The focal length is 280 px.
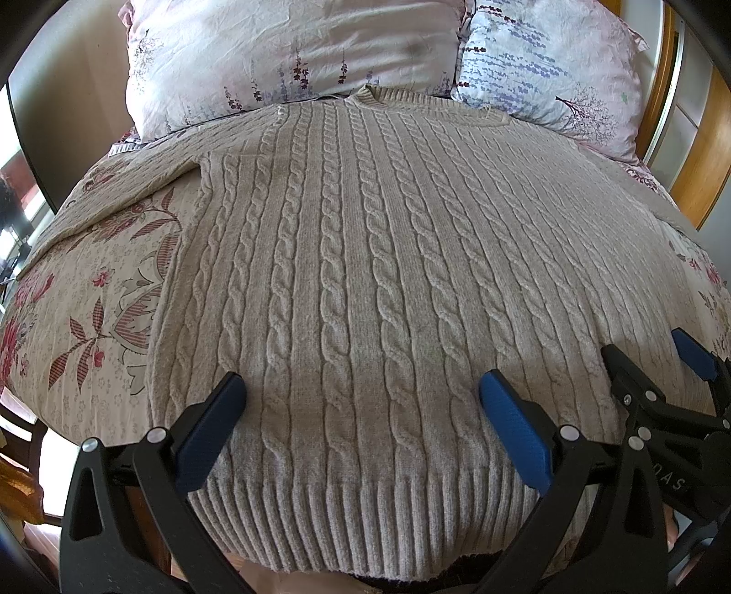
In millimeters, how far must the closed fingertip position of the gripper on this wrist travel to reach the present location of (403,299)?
39

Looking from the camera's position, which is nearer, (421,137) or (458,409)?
(458,409)

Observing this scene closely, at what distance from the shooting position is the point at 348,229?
6.29 inches

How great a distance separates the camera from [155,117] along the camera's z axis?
0.274 meters

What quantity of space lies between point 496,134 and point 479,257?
0.762 feet

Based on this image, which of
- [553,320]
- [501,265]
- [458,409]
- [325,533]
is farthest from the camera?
[501,265]

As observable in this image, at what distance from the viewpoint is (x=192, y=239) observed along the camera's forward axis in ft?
0.520

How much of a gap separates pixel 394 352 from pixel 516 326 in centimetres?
6.3

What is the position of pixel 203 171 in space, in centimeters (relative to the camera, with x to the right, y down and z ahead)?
(-13.7, -10.9, 19.5)

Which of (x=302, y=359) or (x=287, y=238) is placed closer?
(x=302, y=359)

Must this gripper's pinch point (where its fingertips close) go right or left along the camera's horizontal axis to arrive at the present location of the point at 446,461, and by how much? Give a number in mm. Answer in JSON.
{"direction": "right", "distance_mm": 32}

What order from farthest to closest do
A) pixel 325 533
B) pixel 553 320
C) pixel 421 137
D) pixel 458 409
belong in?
pixel 421 137, pixel 553 320, pixel 458 409, pixel 325 533

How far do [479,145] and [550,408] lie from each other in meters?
0.253

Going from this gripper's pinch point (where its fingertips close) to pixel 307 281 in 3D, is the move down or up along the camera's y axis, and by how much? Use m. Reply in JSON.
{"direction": "up", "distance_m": 0.043}

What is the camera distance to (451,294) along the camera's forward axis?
0.134 metres

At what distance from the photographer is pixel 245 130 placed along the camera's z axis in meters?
0.264

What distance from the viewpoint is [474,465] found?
0.090 meters

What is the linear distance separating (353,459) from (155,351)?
0.109 metres

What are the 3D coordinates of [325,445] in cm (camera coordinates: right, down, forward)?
(-1.5, 5.6, 9.7)

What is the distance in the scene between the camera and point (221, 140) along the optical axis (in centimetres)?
25.3

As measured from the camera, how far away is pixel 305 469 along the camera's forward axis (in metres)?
0.092

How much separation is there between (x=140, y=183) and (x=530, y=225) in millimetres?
383

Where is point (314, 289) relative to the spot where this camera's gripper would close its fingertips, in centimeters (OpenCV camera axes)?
(-2.4, -3.9, 0.6)

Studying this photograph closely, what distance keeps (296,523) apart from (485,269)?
0.152m

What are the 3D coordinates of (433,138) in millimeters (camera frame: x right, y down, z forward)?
(70, -159, 242)

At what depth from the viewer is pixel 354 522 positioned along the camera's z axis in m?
0.080

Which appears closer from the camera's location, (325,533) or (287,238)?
(325,533)
